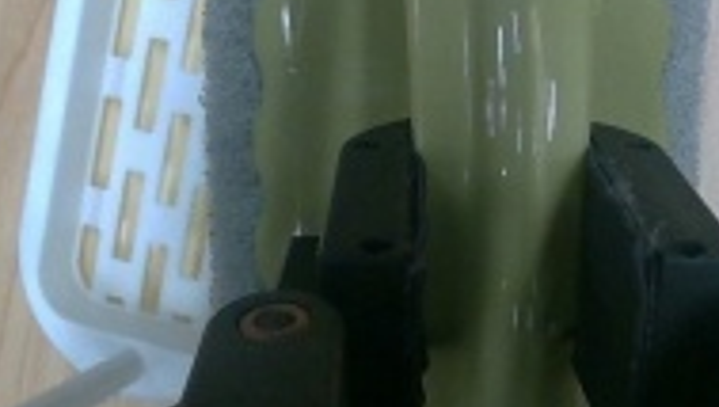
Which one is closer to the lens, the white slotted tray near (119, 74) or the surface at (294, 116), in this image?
surface at (294, 116)

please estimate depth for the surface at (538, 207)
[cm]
9.4

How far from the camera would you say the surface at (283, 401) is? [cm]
6.5

